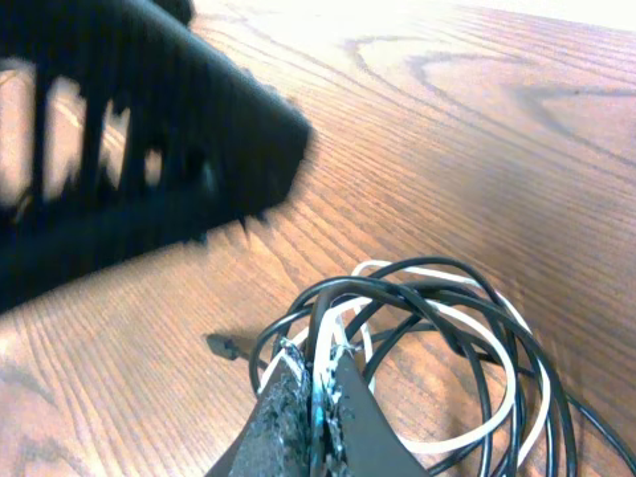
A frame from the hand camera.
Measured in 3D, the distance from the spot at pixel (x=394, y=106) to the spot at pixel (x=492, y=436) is 28 cm.
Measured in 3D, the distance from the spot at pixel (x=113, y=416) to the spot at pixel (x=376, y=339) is 20 cm.
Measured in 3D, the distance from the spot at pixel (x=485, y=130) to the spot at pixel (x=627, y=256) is 14 cm.
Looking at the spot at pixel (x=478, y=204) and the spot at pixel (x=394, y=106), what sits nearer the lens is the spot at pixel (x=478, y=204).
